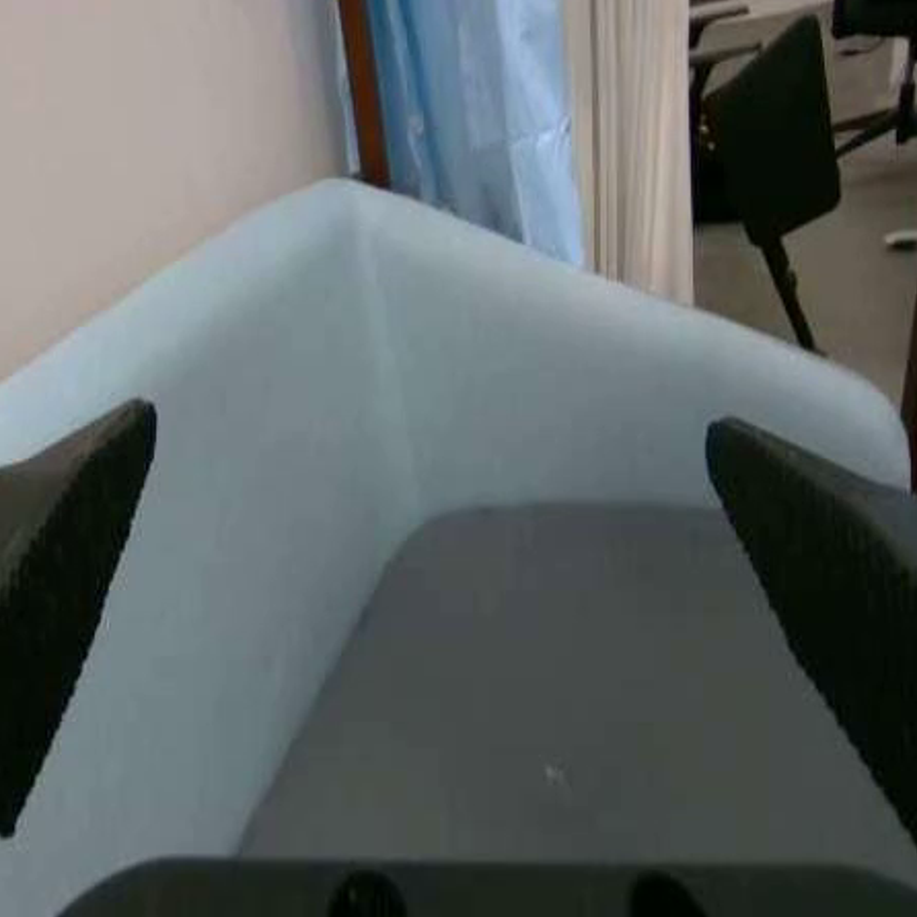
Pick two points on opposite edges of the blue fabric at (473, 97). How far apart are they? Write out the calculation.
Physical span ≈ 25.7 cm
Edges: (384, 106), (566, 89)
Span in pixels = √((566 - 384)² + (106 - 89)²) = 183 px
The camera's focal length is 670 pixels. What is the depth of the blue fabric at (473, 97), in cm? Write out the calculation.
Depth = focal length × physical span / span in pixels = 670 × 25.7 / 183 = 94.1 cm
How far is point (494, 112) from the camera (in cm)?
93.3
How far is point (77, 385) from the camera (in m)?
0.538
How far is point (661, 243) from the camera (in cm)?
113.5
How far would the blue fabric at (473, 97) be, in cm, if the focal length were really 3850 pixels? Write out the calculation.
Depth = focal length × physical span / span in pixels = 3850 × 25.7 / 183 = 540.7 cm
